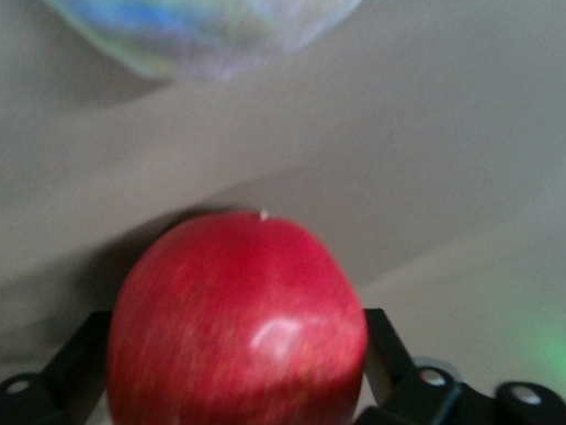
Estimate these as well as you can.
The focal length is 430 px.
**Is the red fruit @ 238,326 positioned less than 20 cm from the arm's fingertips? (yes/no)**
Yes.

